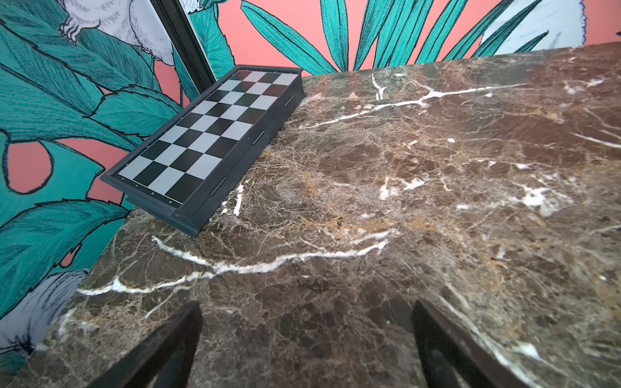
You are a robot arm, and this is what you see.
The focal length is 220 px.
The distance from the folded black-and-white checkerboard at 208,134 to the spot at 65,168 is 6.0 inches.
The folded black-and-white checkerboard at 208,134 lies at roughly 9.7 inches from the camera.
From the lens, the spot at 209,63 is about 16.3 inches away.
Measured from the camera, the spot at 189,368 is 3.4 inches away.
